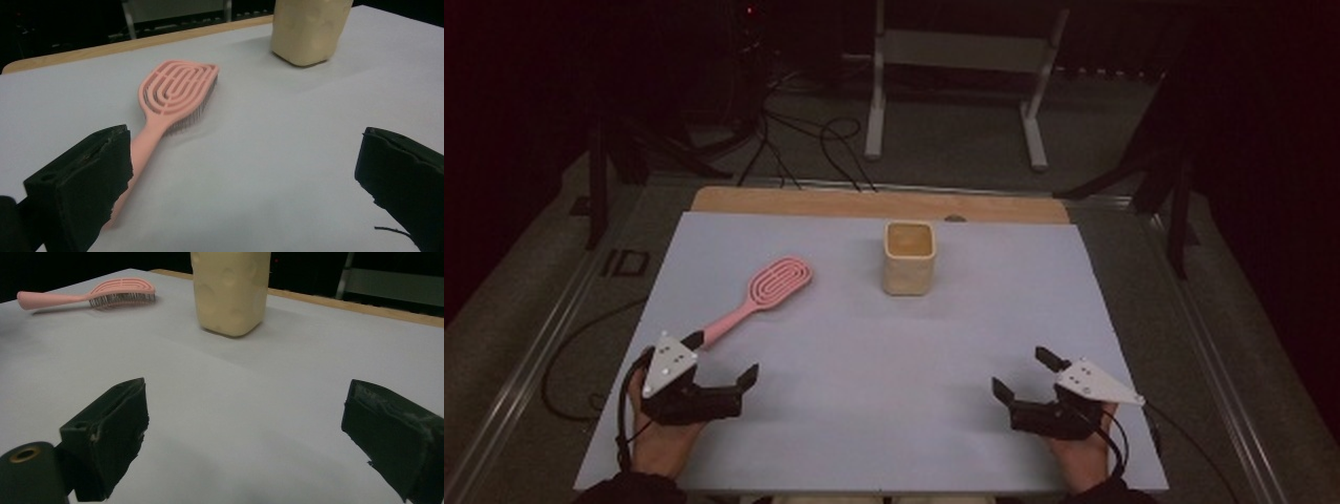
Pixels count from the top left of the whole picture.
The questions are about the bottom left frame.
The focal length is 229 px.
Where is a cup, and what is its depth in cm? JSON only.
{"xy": [232, 291], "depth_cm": 26.9}
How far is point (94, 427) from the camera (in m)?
0.06
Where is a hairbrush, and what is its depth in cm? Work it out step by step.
Location: (105, 293)
Edges: (18, 301), (154, 289)
Size in pixels = √((154 − 18)² + (301 − 289)²) = 137 px
Real size ≈ 22.4 cm
Depth = focal length × real size / size in pixels = 229 × 22.4 / 137 = 37.4 cm
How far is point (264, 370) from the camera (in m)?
0.26
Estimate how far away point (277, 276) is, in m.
1.81
